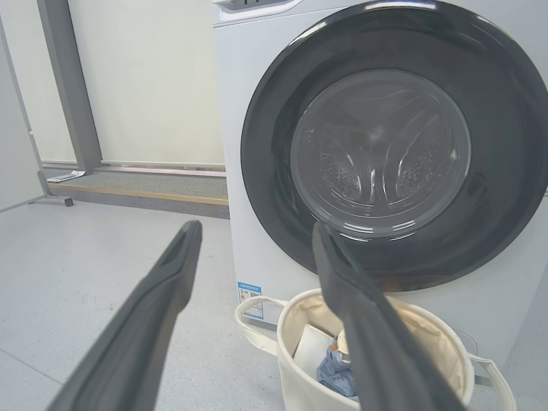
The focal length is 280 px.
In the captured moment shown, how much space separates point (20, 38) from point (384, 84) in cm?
241.3

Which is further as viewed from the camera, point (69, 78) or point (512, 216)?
point (69, 78)

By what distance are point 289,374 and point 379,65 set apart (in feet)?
1.709

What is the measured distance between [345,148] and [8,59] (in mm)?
1901

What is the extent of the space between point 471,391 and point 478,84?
0.427 metres

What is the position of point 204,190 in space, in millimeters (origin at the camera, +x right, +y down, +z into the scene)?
(-395, -80, 1572)

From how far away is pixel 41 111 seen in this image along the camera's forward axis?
6.315 ft

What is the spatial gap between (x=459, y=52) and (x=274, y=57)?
284 millimetres

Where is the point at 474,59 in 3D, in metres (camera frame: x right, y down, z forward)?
(0.276, -0.202, 0.376)

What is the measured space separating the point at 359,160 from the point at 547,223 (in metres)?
0.318

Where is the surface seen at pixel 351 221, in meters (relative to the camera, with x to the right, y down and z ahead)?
(0.164, 0.035, 0.594)

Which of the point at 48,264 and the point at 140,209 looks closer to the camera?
the point at 48,264

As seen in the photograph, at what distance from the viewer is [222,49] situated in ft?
1.684

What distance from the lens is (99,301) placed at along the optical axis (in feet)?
3.064

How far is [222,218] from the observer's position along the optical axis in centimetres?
152.4

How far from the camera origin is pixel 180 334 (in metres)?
0.801

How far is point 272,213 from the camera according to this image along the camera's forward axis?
59.2cm

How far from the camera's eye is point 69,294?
96.7 cm

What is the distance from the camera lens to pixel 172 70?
161.1 cm

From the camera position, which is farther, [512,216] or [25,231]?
[25,231]

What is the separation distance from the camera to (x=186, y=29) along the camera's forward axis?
1.488 m

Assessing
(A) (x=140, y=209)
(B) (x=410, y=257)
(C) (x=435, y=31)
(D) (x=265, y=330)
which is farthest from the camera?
(A) (x=140, y=209)

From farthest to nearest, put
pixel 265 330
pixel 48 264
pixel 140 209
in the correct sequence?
pixel 140 209
pixel 48 264
pixel 265 330
